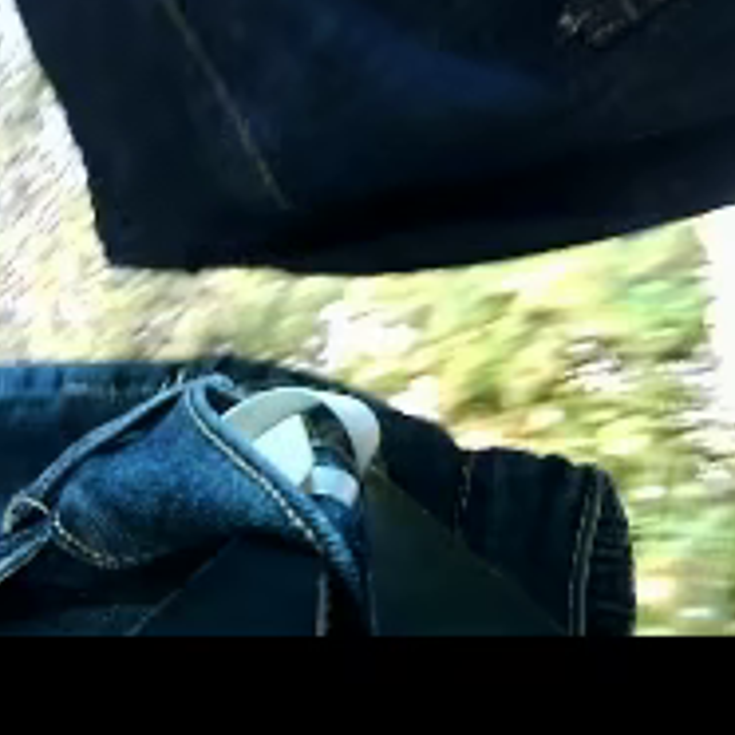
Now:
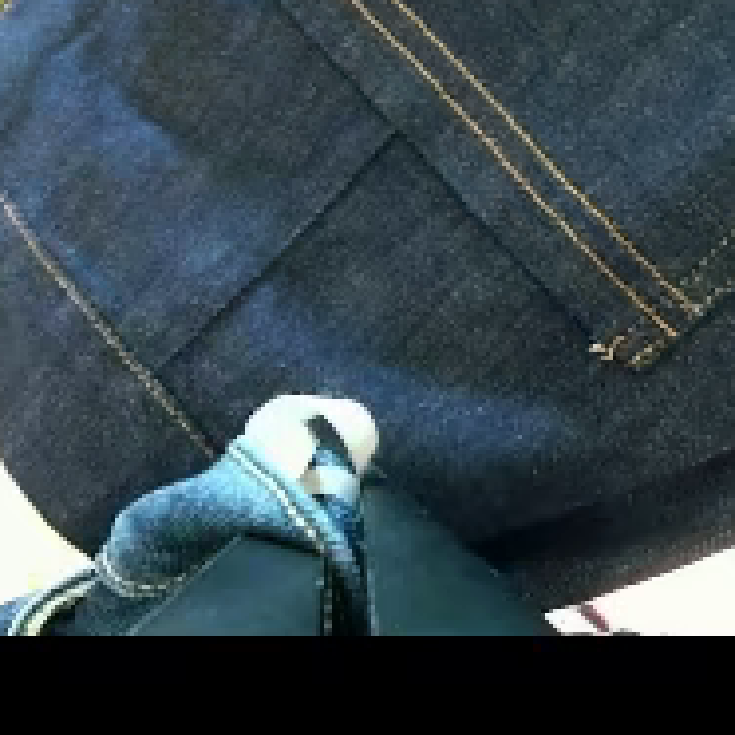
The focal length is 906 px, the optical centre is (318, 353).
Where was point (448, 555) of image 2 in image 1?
on the gripper
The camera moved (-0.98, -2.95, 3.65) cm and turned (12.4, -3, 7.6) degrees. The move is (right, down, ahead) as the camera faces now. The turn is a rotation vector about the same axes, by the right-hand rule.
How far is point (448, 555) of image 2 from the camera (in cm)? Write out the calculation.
In image 1: it moves with the camera, so can't triangulate
Depth ~ 15.1 cm
